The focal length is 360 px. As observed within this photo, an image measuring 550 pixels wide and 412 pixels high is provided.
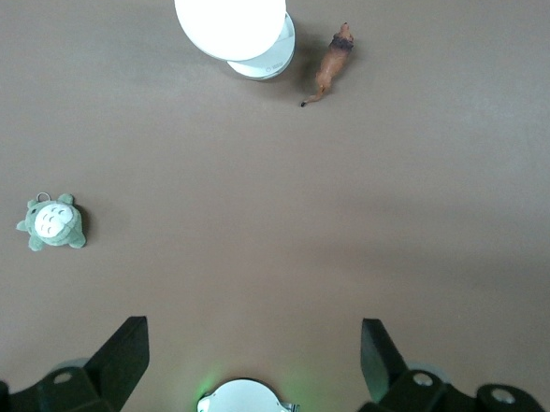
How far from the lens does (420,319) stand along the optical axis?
26.72 inches

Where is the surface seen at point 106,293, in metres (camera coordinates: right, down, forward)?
(-0.325, 0.169, 0.698)

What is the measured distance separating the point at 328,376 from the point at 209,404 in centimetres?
24.2

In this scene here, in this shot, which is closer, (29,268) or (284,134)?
(284,134)

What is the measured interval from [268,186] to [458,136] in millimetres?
332

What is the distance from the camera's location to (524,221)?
0.63 meters

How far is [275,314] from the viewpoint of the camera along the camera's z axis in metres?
0.69

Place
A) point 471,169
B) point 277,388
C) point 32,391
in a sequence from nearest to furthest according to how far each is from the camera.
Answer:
point 32,391 → point 471,169 → point 277,388

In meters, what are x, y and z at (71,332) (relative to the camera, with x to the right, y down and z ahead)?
(-0.404, 0.251, 0.720)

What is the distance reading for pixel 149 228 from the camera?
0.66 meters

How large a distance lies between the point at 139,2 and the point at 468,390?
3.036 feet

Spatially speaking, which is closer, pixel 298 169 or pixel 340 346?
pixel 298 169

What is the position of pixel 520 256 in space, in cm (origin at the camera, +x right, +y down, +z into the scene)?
(44.1, 9.1, 64.2)

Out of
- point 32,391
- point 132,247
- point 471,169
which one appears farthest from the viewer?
point 132,247

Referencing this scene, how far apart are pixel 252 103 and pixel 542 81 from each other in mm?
473

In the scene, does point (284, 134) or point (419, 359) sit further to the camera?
point (419, 359)

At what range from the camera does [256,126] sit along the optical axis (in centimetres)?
61.5

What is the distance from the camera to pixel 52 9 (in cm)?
58.9

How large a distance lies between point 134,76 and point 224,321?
472mm

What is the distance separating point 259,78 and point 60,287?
0.55 metres

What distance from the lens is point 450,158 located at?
0.61 m

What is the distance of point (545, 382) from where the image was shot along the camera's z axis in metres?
0.69

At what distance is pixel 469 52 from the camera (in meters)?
0.57
